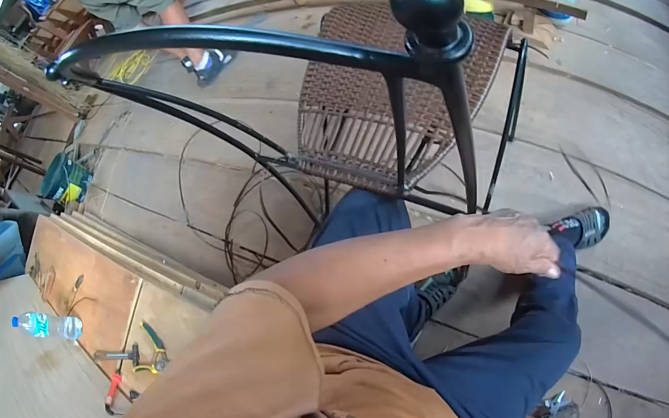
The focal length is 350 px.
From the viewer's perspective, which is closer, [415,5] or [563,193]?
[415,5]

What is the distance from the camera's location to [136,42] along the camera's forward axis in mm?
155

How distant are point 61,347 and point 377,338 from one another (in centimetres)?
106.1

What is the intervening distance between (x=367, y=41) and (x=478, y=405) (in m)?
0.651

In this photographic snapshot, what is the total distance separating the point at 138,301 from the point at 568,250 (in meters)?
1.119

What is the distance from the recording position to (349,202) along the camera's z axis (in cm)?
53.1

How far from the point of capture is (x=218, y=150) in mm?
1304

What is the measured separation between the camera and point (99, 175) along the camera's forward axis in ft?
5.580

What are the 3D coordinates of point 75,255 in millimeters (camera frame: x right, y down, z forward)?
(-959, 124, 998)

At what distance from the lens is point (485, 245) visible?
12.70 inches

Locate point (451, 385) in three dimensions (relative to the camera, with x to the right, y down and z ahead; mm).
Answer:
(166, 242, 415)

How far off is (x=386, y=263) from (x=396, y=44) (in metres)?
0.463

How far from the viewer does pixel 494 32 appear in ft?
1.711

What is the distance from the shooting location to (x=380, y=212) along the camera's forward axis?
1.701ft

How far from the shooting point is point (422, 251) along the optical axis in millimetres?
318

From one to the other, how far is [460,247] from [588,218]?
671 mm

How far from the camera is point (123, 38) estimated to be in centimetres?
15.6

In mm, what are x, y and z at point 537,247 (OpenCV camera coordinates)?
(220, 34, 325)

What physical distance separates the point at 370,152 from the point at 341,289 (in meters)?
0.297
